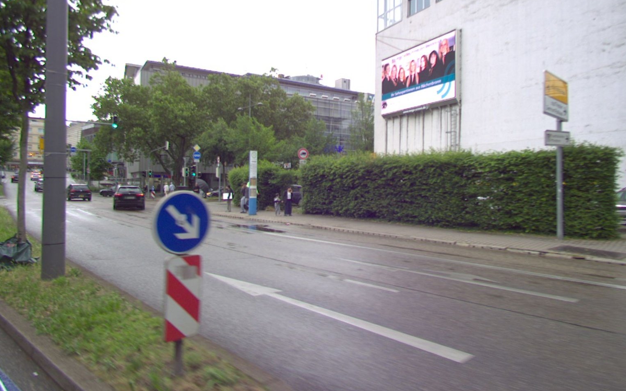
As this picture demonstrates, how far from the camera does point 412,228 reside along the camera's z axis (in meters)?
16.0

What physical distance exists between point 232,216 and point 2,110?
1165 cm

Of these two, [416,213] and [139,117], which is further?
[139,117]

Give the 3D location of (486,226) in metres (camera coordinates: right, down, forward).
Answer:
(6.14, 1.06, 14.36)

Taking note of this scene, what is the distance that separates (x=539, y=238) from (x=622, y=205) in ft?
7.88

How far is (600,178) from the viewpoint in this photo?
11.7 m

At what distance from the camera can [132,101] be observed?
54.4 m

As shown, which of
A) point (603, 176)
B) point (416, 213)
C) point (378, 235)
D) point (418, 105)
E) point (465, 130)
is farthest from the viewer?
point (418, 105)

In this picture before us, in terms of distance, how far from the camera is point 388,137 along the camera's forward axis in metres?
39.6

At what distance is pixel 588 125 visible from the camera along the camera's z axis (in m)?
23.5

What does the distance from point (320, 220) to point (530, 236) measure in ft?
30.6

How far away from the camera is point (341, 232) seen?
1551 centimetres

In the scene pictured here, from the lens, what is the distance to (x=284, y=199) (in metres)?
21.3

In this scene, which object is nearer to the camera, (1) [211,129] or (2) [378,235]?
(2) [378,235]

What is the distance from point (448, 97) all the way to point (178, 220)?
2305cm

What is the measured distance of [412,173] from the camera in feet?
54.5

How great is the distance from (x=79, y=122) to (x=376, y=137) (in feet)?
85.8

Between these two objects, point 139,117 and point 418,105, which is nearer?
point 418,105

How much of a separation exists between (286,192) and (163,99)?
1216 inches

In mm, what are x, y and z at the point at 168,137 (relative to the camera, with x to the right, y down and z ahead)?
(-16970, -6736, 48360)

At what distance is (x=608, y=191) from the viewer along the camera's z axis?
11.6 m

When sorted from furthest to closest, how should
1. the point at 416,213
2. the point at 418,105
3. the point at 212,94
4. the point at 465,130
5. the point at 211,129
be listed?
the point at 212,94
the point at 211,129
the point at 418,105
the point at 465,130
the point at 416,213

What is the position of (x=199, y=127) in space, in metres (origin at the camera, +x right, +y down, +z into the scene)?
(-13.93, -8.13, 50.03)
